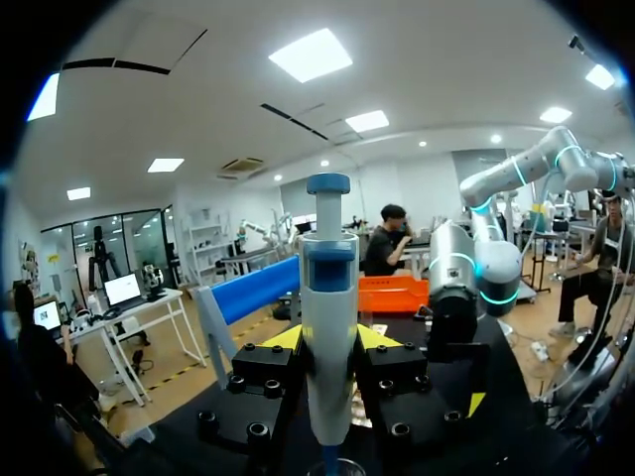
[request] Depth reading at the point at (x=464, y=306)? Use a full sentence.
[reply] The distance from the camera to the point at (x=464, y=306) comes out to 24 cm.
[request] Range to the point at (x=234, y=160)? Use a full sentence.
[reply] The point at (x=234, y=160) appears at a camera distance of 355 cm.
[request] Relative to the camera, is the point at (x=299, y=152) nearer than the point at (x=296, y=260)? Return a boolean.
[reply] False
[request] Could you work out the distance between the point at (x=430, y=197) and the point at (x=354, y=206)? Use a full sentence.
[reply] The straight-line distance between the point at (x=430, y=197) and the point at (x=354, y=206) is 206 cm.
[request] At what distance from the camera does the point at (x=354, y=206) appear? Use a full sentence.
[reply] The point at (x=354, y=206) appears at a camera distance of 565 cm.
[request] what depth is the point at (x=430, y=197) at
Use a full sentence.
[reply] The camera is separated from the point at (x=430, y=197) by 486 cm.
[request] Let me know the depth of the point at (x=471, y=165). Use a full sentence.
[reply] In camera coordinates, the point at (x=471, y=165) has a depth of 425 cm.
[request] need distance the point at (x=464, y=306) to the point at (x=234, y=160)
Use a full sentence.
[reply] The straight-line distance between the point at (x=464, y=306) and the point at (x=234, y=160) is 426 cm.
